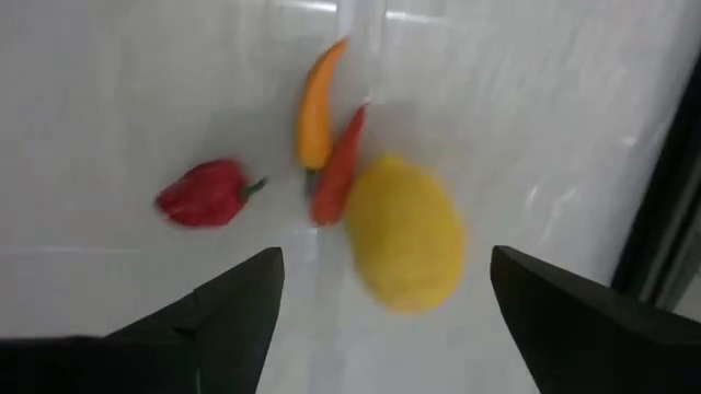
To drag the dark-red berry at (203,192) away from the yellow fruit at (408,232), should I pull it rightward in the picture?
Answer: No
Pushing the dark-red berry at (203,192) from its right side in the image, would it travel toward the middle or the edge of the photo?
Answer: The edge
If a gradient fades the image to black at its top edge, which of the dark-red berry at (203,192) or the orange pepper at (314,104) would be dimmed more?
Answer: The orange pepper
